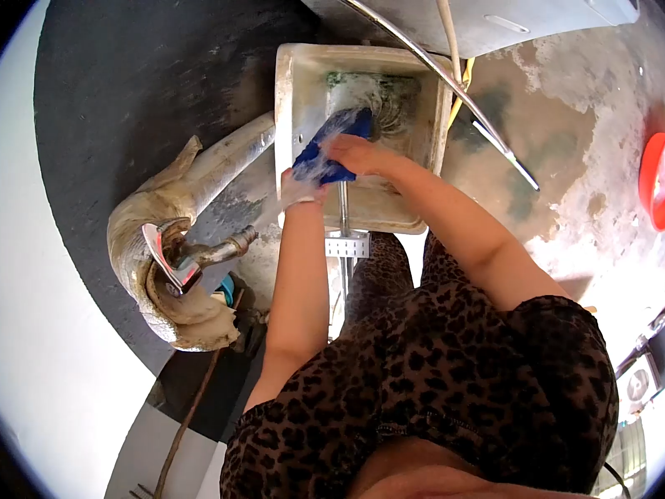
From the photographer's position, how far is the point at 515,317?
0.176m

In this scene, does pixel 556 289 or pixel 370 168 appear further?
pixel 370 168

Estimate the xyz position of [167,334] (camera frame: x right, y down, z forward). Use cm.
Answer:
(-12.9, 6.7, 16.0)

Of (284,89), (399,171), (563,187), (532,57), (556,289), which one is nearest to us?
(556,289)

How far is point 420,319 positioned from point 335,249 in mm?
406

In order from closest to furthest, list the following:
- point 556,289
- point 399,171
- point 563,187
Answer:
point 556,289, point 399,171, point 563,187

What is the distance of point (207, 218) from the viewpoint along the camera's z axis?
45.1cm

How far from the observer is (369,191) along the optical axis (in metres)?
0.819

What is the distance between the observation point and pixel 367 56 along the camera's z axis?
45.3cm

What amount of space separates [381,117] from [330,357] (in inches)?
28.04

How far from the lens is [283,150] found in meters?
0.559

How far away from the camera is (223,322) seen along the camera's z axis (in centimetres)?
22.6

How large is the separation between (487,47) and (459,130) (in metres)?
0.440

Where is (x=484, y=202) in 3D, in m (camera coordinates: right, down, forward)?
(0.683, -0.206, 0.986)

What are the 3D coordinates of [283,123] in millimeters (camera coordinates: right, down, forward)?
(-115, -284, 523)

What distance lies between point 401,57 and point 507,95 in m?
0.648

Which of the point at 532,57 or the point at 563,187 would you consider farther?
the point at 563,187

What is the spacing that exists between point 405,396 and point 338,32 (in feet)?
3.209

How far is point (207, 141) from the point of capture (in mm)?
384

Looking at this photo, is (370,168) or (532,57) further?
(532,57)

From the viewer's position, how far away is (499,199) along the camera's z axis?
959 millimetres

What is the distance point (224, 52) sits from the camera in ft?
1.121

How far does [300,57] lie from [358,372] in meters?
0.591
